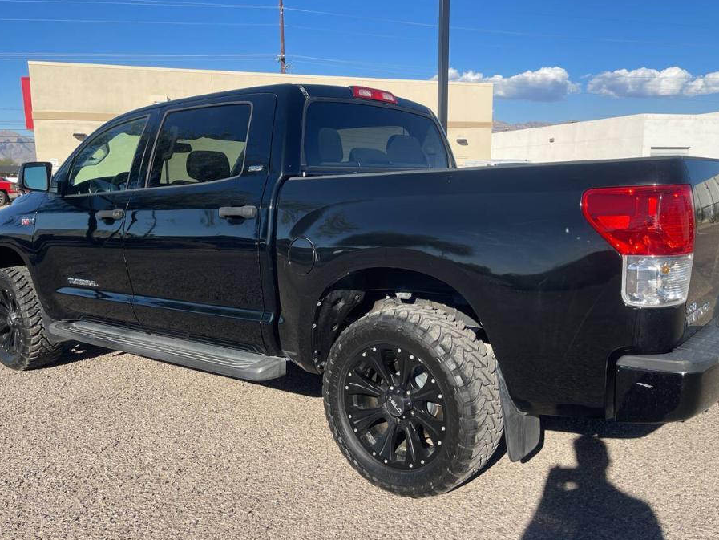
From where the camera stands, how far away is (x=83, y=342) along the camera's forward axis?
427 cm

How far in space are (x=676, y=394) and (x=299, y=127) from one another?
2.25m

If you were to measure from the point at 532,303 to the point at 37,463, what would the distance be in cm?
267

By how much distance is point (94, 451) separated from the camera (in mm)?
3390

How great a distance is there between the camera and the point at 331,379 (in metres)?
3.04

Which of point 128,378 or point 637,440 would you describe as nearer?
point 637,440

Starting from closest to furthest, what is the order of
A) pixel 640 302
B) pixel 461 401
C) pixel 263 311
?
pixel 640 302
pixel 461 401
pixel 263 311

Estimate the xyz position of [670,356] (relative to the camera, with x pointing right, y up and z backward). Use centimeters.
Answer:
(111, -31, -221)

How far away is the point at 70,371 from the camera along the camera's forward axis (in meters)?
4.87

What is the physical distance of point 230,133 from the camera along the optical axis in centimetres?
358

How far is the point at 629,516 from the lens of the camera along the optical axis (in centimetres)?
266

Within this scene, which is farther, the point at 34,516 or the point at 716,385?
the point at 34,516

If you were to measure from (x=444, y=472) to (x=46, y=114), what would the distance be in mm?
25067

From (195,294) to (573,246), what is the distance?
7.24ft

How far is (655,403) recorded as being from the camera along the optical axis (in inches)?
87.5

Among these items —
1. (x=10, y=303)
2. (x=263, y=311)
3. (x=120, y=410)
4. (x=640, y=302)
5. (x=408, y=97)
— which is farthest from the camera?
(x=408, y=97)

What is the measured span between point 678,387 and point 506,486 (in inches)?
42.4

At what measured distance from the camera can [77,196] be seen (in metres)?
4.33

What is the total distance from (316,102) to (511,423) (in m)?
2.06

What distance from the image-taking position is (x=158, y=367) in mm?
4913

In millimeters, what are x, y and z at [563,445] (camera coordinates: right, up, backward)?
(1123, -964, -3390)

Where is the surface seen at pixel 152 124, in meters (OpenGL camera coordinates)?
(-1.33, 0.93, -3.99)
